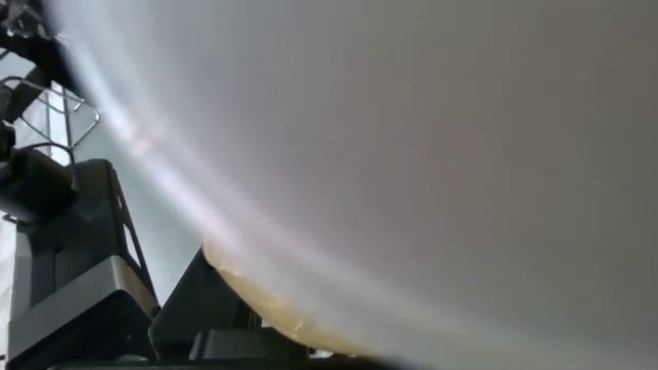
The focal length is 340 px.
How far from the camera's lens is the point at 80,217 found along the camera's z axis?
0.437 metres

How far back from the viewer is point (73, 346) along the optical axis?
35.9 centimetres

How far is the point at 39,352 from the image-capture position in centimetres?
34.9

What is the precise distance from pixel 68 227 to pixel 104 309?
141 millimetres

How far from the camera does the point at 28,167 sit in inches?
16.37

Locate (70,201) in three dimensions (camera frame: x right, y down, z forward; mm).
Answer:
(-346, 25, 451)

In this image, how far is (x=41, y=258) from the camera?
0.414 meters

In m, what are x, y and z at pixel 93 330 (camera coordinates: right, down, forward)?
(-0.253, 0.159, 0.362)

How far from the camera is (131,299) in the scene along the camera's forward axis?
364 millimetres

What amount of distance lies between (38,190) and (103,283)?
6.44 inches

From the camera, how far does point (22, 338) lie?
0.353 metres

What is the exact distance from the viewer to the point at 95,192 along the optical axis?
457 millimetres

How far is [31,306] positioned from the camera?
1.239 ft

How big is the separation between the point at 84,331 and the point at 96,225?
0.420 ft

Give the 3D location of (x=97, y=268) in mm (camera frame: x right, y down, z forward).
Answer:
(-262, 97, 382)
